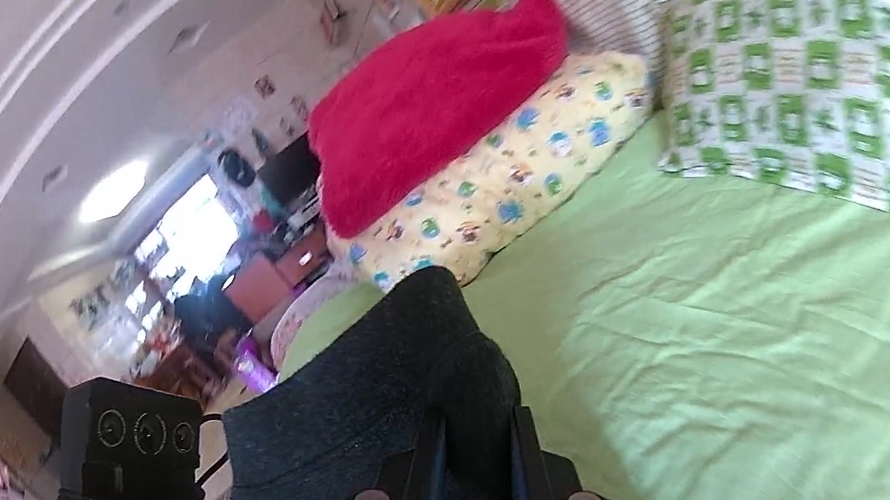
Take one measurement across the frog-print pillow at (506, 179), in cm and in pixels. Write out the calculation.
Physical size ≈ 13.2 cm
Edge pixels: (479, 142), (537, 221)
Size in pixels = √((537 − 479)² + (221 − 142)²) = 98 px
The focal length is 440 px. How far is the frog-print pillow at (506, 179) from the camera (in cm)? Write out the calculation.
Depth = focal length × physical size / size in pixels = 440 × 13.2 / 98 = 59.3 cm
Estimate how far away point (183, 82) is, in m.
2.177
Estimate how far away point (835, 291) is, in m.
0.231
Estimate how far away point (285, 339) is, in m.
0.696
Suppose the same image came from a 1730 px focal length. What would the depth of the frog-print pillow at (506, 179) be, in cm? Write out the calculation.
Depth = focal length × physical size / size in pixels = 1730 × 13.2 / 98 = 233.0 cm
